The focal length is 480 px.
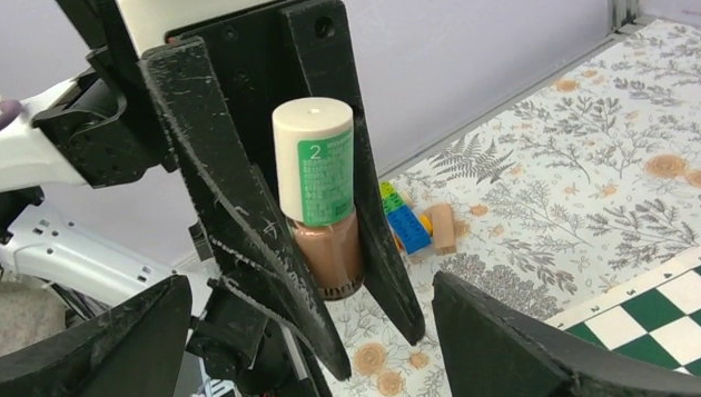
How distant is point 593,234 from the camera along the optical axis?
0.546 m

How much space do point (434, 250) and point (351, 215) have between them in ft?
1.545

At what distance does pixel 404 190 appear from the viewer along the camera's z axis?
71.7cm

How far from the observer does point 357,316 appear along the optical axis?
57.8 centimetres

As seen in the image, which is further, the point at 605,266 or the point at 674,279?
the point at 605,266

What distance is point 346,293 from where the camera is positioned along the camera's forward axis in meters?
0.168

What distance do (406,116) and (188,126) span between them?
0.685 meters

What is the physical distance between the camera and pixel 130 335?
3.83 inches

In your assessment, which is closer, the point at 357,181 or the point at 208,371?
the point at 357,181

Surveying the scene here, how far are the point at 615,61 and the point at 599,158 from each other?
22.0 centimetres

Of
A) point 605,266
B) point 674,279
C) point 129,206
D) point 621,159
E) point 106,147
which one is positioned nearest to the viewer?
point 106,147

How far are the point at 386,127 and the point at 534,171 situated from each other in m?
0.257

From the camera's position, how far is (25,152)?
0.309m

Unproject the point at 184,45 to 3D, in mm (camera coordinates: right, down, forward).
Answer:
(-54, -49, 153)

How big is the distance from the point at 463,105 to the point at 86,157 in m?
0.676

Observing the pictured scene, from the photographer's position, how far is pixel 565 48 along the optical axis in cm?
86.7

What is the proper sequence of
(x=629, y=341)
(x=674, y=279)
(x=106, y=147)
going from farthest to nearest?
(x=674, y=279) > (x=629, y=341) > (x=106, y=147)

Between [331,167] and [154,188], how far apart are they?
0.652 meters

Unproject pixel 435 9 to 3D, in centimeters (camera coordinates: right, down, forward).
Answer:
(12.5, -28.1, 74.3)

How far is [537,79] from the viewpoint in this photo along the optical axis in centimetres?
80.3

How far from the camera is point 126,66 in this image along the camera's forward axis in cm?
25.6

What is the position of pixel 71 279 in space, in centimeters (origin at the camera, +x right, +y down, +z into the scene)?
(-26.2, 7.6, 42.8)
